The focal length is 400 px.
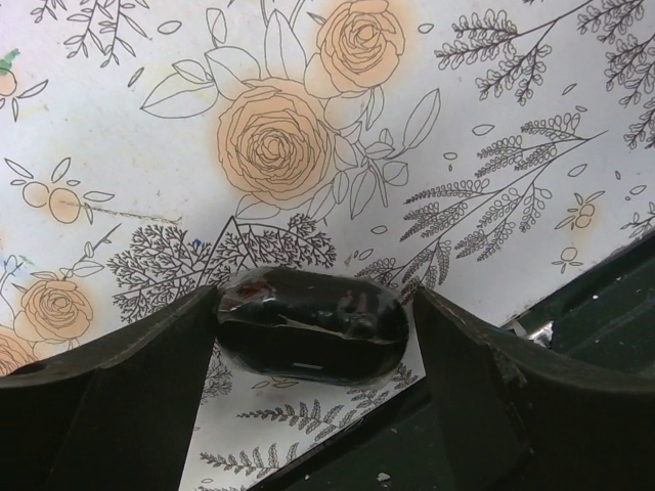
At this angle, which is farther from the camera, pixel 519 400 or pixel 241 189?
pixel 241 189

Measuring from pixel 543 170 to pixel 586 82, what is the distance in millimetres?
29

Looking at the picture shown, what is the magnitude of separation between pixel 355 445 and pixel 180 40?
0.174 meters

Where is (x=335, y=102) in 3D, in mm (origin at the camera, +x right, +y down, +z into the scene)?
(5, -47, 129)

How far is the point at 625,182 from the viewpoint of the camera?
13.8 cm

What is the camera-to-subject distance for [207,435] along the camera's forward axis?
0.570 ft

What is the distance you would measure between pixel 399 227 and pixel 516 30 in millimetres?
71

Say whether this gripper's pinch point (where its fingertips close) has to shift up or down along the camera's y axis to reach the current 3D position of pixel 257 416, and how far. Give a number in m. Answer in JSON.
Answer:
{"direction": "down", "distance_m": 0.053}

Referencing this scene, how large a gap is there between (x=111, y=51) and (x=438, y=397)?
0.147 m

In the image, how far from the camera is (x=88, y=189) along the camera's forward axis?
139 mm

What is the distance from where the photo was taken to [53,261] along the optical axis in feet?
0.484

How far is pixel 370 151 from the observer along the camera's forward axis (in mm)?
135

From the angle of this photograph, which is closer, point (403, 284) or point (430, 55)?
point (430, 55)

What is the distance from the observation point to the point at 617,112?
0.130 metres

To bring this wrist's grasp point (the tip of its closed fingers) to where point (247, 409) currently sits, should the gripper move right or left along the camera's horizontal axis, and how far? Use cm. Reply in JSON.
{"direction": "left", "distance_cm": 2.9}

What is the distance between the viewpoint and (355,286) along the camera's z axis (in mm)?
134

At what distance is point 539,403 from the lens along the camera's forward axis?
0.066 m

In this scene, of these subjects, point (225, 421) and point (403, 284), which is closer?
point (403, 284)

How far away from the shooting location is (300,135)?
0.436 ft

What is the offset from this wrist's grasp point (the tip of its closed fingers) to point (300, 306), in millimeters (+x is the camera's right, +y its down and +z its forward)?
(-5, 0, -23)

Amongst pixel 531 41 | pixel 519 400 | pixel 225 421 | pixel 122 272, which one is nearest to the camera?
pixel 519 400

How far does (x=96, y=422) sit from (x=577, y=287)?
16.3 centimetres

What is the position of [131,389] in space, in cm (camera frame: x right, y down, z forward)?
(-3.9, 2.9, 8.2)

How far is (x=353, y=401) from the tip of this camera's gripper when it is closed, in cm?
5.2

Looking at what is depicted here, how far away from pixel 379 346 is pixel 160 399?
0.219 ft

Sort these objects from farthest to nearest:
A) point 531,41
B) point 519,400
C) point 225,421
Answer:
point 225,421, point 531,41, point 519,400

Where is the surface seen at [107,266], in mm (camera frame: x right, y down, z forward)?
(-79, 6, 148)
